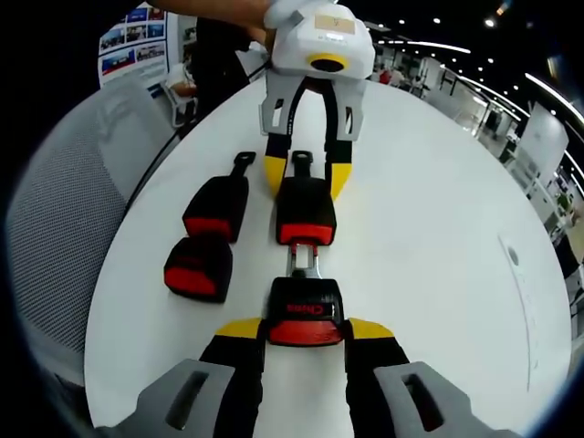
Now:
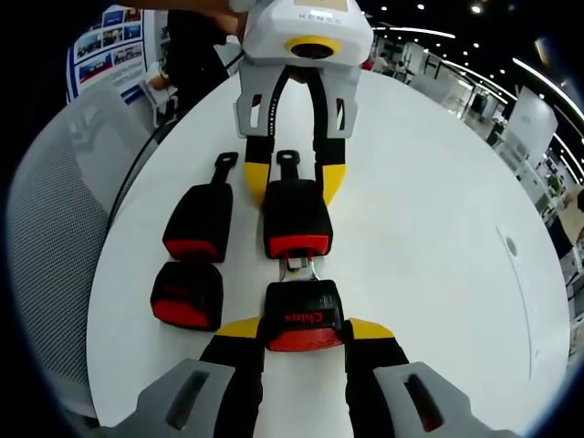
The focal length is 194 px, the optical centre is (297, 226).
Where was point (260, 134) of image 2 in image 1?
[280, 132]
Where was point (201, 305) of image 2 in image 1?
[211, 275]
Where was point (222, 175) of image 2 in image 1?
[240, 170]
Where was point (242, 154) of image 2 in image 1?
[261, 151]
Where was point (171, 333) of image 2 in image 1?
[178, 302]
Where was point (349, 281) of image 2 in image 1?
[351, 270]
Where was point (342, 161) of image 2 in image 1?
[349, 161]
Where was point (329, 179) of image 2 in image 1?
[337, 176]
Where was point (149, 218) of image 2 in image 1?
[168, 203]
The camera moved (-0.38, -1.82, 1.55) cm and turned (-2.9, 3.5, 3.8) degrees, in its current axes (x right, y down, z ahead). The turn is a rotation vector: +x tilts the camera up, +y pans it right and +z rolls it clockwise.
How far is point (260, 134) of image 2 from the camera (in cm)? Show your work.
Same point in image 1: (280, 132)
Lens distortion: too large to triangulate
Depth ≈ 14.1 cm
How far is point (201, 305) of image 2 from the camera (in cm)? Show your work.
Same point in image 1: (211, 275)
Lens distortion: too large to triangulate
Depth ≈ 10.5 cm
